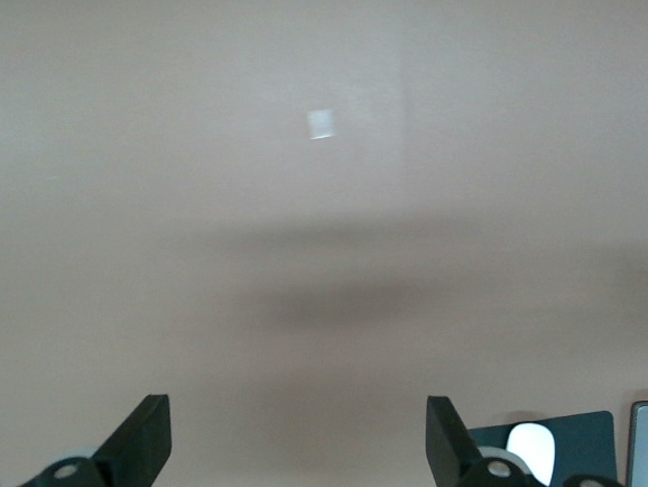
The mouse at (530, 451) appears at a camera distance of 53.7 cm.
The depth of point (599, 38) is 45.4 cm.
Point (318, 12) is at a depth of 46.1 cm.
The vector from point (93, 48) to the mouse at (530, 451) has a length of 70.3 cm.
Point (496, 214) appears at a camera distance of 49.8 cm.
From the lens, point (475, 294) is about 51.8 cm away.
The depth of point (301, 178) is 50.0 cm.
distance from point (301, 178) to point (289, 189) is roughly 1.7 cm
